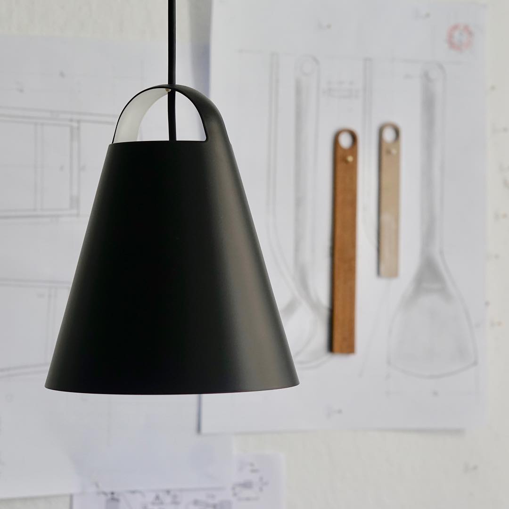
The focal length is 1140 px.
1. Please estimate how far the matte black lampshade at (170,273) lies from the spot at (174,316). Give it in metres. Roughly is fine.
Roughly 0.03 m
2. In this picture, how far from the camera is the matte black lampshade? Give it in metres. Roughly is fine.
Roughly 0.84 m
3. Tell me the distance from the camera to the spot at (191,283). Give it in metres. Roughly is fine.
Roughly 0.84 m
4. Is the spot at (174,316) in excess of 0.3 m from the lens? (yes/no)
Yes
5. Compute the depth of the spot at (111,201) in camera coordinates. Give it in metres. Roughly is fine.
Roughly 0.86 m
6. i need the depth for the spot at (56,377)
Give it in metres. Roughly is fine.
Roughly 0.86 m
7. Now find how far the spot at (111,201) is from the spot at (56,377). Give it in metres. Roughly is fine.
Roughly 0.14 m
